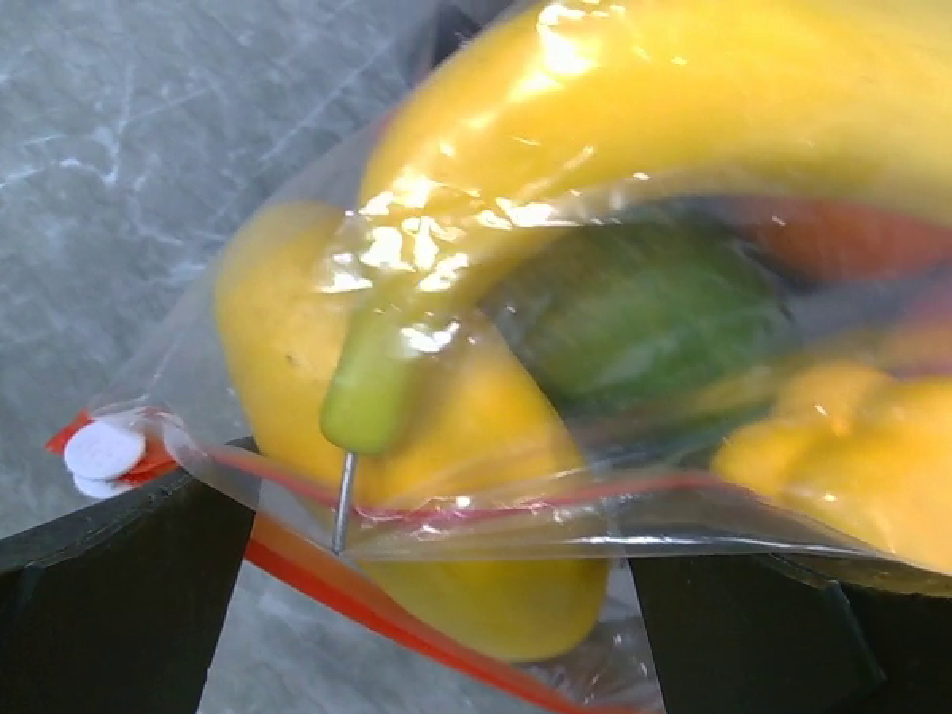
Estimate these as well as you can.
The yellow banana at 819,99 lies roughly 10.2 cm from the fingertips.
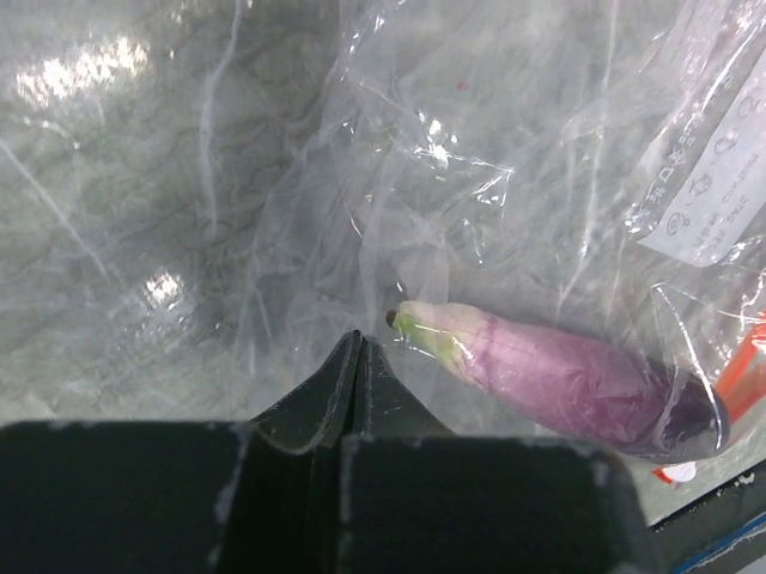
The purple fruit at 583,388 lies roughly 9.7 cm from the fingertips.
